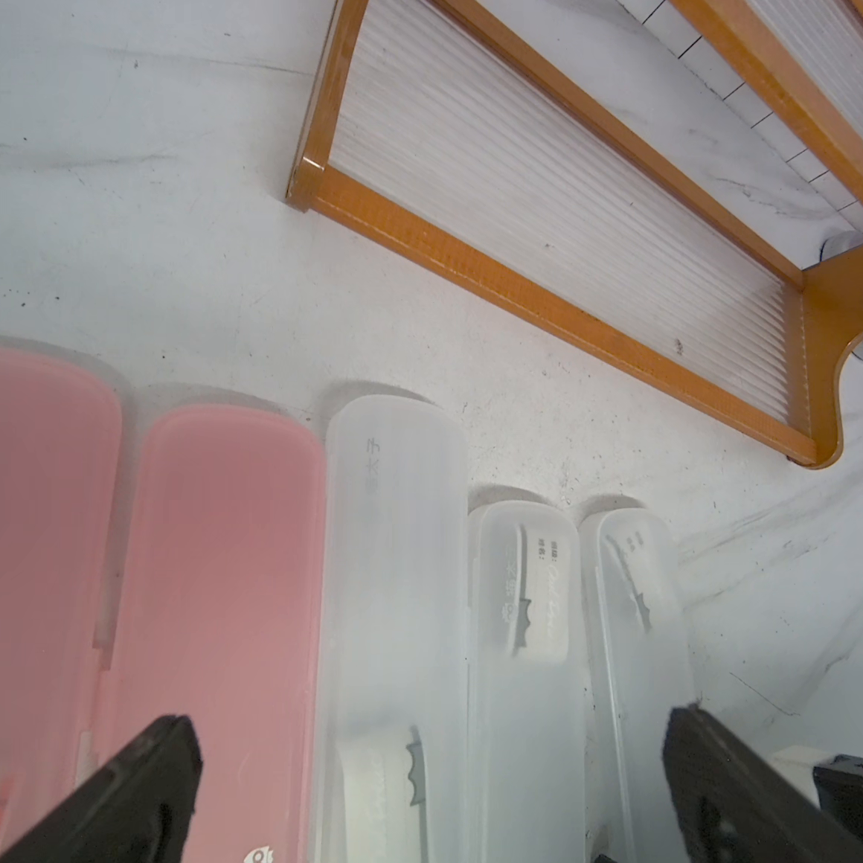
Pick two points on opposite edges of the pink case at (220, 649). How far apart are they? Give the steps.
Real size ≈ 7.7 cm
Endpoints: (114, 643), (315, 655)
Size in the image = sqrt((315 - 114)^2 + (655 - 643)^2) = 201 px
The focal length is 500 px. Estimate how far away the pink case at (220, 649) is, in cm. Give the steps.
Depth = focal length * real size / size in the image = 500 * 7.7 / 201 = 19.2 cm
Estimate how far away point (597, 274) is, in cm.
35.6
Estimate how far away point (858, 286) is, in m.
0.469
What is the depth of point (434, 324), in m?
0.287
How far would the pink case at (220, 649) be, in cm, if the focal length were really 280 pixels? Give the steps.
Depth = focal length * real size / size in the image = 280 * 7.7 / 201 = 10.7 cm
